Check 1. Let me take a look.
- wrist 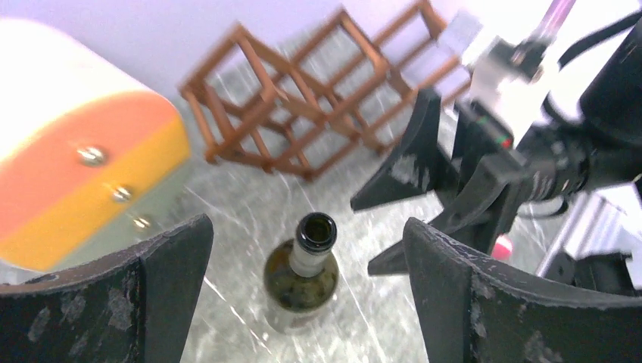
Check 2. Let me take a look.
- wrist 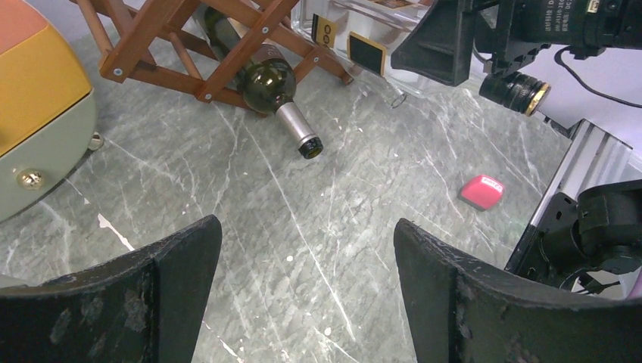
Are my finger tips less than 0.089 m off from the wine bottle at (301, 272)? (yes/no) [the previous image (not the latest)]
No.
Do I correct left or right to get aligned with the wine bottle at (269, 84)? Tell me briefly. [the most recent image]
That's left.
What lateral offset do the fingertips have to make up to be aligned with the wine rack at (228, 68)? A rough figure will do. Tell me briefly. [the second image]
Roughly 0.10 m to the left for the wine rack at (228, 68).
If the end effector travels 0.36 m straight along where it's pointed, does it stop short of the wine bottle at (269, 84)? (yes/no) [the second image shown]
No.
